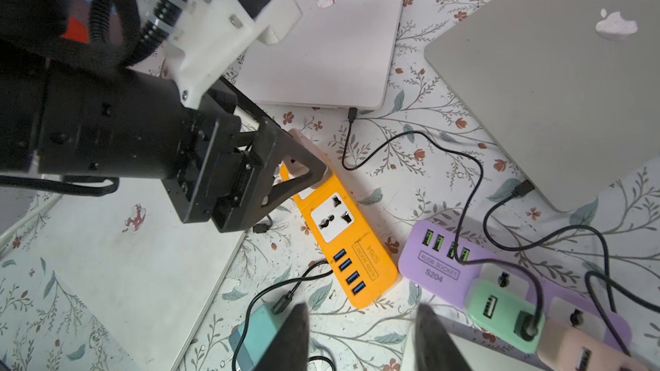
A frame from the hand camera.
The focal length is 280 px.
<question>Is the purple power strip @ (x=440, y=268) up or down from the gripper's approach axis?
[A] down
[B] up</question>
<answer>A</answer>
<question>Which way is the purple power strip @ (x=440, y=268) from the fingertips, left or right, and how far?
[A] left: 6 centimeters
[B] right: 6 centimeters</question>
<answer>B</answer>
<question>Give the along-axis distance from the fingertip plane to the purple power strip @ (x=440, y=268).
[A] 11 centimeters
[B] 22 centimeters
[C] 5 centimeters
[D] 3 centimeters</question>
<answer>A</answer>
